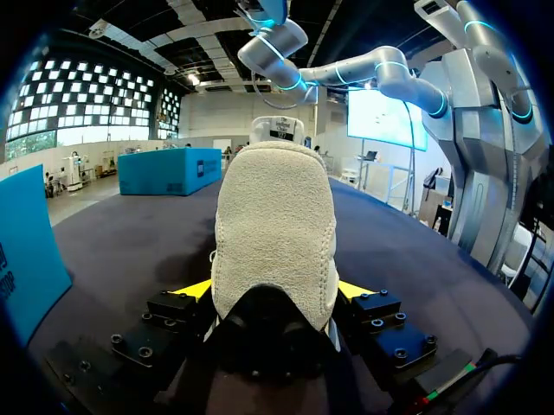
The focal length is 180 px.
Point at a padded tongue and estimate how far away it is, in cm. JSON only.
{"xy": [275, 220], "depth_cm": 8.6}
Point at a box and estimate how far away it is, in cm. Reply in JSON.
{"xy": [177, 172], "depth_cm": 46.0}
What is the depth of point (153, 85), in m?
4.510
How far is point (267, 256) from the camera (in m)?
0.082
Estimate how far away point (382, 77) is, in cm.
37.1
